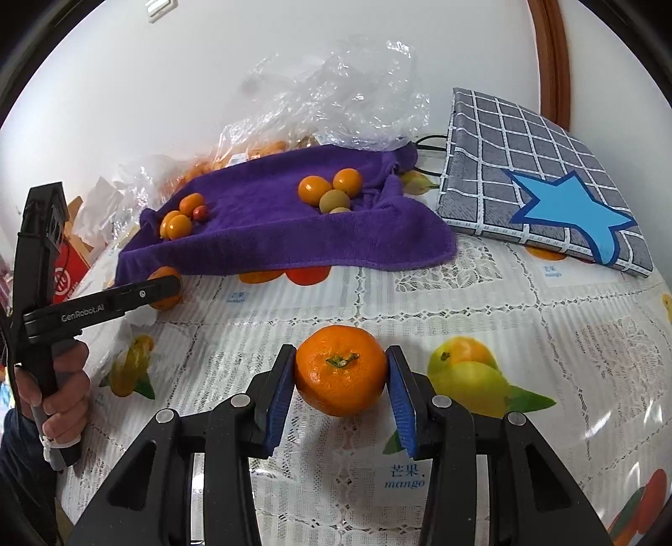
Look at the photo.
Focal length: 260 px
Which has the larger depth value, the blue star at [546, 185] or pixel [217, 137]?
Pixel [217, 137].
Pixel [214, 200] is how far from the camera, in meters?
Around 0.349 m.
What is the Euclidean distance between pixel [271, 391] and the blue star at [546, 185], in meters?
Around 0.305 m.
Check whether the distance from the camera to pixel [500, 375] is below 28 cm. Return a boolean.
True
